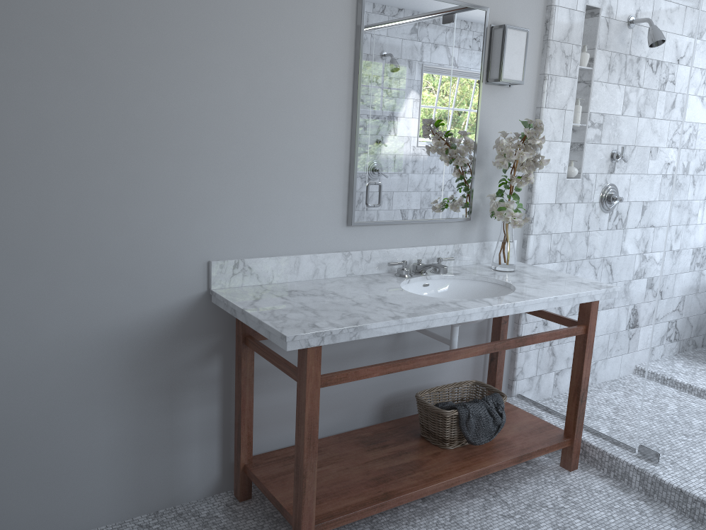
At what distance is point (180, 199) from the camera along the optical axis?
7.44ft

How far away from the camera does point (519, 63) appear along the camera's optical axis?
294cm

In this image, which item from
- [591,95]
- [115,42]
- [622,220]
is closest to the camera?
[115,42]

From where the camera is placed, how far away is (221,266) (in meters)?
2.38

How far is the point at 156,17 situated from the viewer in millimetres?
2106

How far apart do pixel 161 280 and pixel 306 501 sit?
36.6 inches

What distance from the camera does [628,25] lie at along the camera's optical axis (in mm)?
6205

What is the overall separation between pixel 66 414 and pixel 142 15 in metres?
1.39

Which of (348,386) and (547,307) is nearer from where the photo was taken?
(547,307)

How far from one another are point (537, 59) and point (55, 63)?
2.22 metres

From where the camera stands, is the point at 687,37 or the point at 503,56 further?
the point at 687,37

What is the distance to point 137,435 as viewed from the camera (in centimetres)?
235

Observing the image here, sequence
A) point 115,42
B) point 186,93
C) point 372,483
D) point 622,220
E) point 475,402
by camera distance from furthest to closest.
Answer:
point 622,220 > point 475,402 > point 372,483 > point 186,93 > point 115,42

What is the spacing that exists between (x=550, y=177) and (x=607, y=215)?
64 centimetres

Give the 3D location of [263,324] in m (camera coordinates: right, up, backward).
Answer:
(-0.28, -0.19, -2.00)

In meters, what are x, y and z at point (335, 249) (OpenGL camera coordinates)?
(-0.08, 0.06, -2.68)

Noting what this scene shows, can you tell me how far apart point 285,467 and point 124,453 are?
24.0 inches

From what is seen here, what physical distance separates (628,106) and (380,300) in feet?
15.3

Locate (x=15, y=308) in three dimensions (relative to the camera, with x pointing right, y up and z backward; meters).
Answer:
(-1.09, -0.14, -2.04)

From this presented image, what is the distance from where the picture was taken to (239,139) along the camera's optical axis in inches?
92.5

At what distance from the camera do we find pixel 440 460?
2.62 meters

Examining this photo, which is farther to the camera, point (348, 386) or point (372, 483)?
point (348, 386)

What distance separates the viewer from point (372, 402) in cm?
296
